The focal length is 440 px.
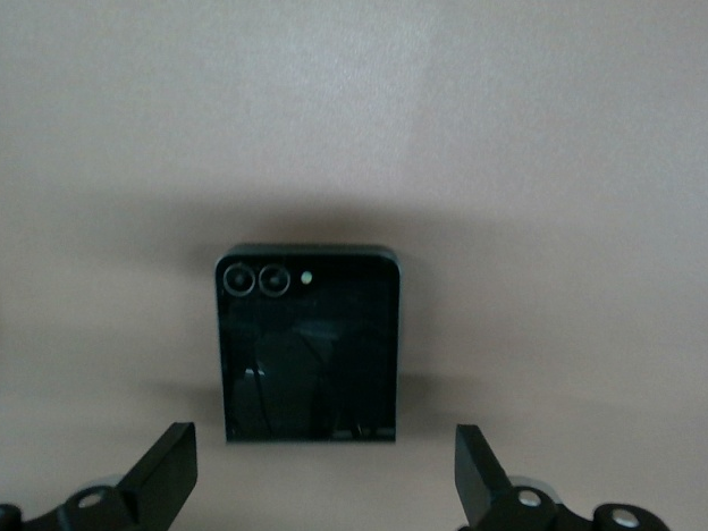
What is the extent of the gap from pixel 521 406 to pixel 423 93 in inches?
5.54

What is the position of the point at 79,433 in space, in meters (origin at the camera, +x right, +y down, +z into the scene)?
(-0.122, 0.075, 0.193)

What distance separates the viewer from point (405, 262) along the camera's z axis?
0.583 ft

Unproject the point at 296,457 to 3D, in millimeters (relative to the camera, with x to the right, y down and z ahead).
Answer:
(-26, 88, 200)

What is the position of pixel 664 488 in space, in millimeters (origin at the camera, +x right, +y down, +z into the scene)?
(151, 108, 211)

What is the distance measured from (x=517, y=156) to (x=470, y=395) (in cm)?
10.4

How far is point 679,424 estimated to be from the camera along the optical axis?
202 mm

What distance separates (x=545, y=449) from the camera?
0.20 meters

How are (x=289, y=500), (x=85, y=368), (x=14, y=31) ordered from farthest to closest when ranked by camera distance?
(x=289, y=500) > (x=85, y=368) > (x=14, y=31)

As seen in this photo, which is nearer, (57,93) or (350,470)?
(57,93)

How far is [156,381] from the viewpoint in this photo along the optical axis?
0.19 metres

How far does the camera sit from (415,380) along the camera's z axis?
7.55 inches

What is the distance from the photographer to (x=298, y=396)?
0.561 feet

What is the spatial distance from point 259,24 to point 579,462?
23.2cm

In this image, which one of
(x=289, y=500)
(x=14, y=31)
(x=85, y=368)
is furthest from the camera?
(x=289, y=500)

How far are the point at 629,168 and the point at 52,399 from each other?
0.845ft

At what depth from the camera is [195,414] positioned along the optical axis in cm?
19.2

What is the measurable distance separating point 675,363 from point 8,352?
0.946ft

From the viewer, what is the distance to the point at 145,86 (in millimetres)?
158

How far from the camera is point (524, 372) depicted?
0.19 m

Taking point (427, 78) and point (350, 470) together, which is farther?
point (350, 470)

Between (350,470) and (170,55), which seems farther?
(350,470)

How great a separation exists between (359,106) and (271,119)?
33 millimetres
